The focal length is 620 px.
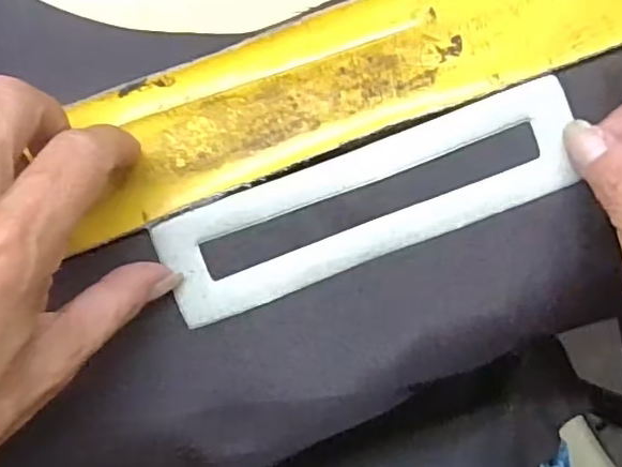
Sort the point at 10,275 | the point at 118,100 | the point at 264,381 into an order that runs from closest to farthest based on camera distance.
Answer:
the point at 10,275, the point at 118,100, the point at 264,381

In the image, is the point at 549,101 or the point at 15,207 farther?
the point at 549,101

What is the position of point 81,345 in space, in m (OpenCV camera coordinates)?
(-0.068, 0.033, 0.181)

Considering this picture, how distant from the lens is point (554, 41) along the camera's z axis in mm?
229

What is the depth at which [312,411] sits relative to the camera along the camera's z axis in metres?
0.235

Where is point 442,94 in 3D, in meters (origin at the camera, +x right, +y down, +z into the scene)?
(0.047, -0.049, 0.225)

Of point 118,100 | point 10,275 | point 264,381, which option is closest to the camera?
point 10,275

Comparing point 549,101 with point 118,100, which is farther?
point 549,101

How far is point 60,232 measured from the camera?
0.161 meters

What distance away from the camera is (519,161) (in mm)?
236

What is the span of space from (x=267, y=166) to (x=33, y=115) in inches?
3.11

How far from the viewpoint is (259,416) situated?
0.762 ft

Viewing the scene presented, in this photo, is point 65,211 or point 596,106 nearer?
point 65,211

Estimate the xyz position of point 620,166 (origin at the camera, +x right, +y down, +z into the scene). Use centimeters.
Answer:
(10.2, -2.2, 21.3)

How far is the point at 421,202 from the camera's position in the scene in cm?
23.3

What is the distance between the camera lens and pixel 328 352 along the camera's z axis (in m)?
0.234

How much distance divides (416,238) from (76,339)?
12.4cm

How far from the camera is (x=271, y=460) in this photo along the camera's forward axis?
0.236 m

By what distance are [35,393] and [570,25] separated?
0.706 feet

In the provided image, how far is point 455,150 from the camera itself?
0.231 m

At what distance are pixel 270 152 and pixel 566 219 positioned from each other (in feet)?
0.374

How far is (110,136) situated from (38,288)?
0.165ft

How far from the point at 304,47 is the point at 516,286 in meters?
0.117
